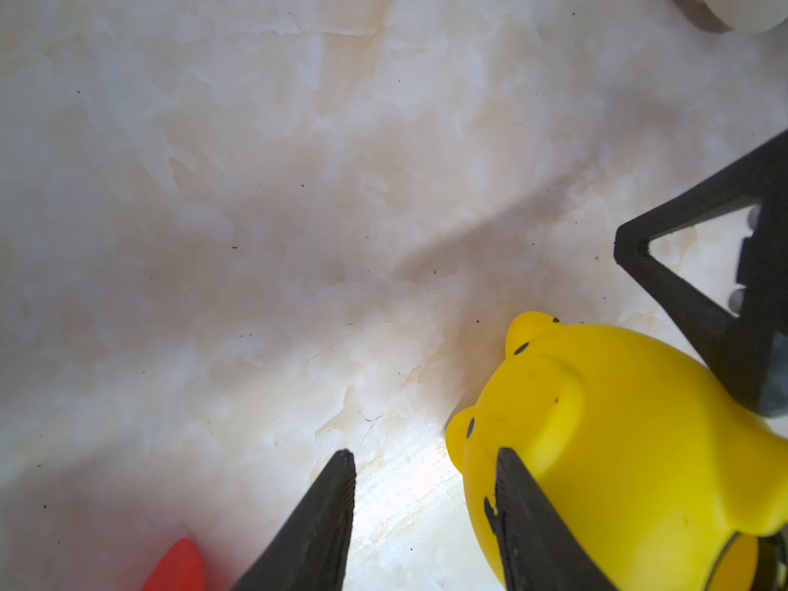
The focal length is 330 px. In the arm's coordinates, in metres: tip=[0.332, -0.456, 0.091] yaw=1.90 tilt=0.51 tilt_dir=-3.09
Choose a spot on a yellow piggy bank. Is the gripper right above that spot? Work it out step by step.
Yellow piggy bank: pixel (681, 493)
Spot straight below the gripper: (397, 392)
Offset right in the picture ≈ 0.064 m
Offset up in the picture ≈ -0.001 m
Picture right, in the arm's axes = (cos(yaw), sin(yaw)) = (cos(1.90), sin(1.90)) = (-0.323, 0.946)
Picture up, in the arm's axes = (-sin(yaw), cos(yaw)) = (-0.946, -0.323)
Move = offset right × picture right + offset up × picture up = 0.064 × (-0.323, 0.946) + (-0.001) × (-0.946, -0.323) = (-0.020, 0.061) m
Goal = tip + move = (0.332, -0.456) + (-0.020, 0.061) = (0.312, -0.395) m
Length of the move = √((-0.020)² + 0.061²) = 0.064 m
Lined up (within 0.02 m)? 0.064 ≥ 0.02, so no
